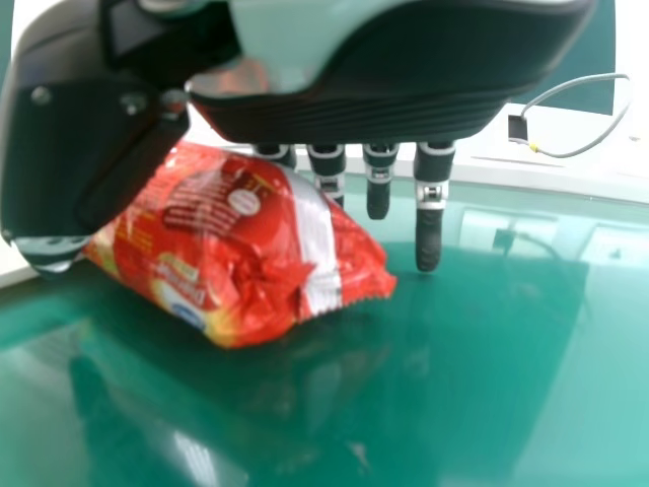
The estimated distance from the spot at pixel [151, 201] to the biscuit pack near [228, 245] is 3.0cm.
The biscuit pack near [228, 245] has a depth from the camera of 8.8cm.
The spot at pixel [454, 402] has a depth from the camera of 8.8cm.
